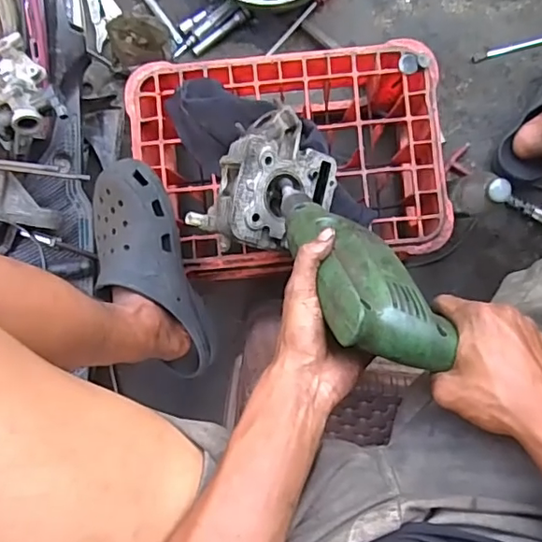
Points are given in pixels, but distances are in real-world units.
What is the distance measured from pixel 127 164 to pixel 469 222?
1.894 feet

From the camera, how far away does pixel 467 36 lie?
0.96 meters

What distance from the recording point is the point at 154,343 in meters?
0.62

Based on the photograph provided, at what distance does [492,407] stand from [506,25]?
0.84 meters

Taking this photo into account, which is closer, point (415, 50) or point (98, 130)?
point (415, 50)

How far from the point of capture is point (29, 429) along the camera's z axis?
1.008 ft

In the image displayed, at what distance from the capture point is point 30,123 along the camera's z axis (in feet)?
2.33

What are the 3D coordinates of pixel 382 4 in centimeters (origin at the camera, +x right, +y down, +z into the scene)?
(20.0, -47.7, 97.1)

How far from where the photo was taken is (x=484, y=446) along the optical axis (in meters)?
0.40

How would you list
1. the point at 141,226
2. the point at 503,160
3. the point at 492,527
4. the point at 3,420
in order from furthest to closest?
the point at 503,160, the point at 141,226, the point at 492,527, the point at 3,420

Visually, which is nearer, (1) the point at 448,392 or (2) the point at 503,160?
(1) the point at 448,392

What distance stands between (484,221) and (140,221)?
0.59m

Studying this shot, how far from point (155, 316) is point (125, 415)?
26.9 cm

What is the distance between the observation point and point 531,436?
13.50 inches

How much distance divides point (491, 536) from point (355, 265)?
206 mm

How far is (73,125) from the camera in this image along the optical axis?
860 mm

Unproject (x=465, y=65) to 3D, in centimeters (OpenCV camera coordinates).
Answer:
(34.4, -36.2, 95.4)

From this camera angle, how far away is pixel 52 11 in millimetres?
794

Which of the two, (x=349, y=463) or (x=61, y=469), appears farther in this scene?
(x=349, y=463)

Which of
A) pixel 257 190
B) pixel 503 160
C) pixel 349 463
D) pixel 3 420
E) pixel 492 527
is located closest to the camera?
pixel 3 420

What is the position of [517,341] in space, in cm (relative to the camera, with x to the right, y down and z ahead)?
(17.1, 4.9, 37.5)

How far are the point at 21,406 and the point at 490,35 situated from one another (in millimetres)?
974

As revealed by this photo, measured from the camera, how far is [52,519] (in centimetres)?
30.5
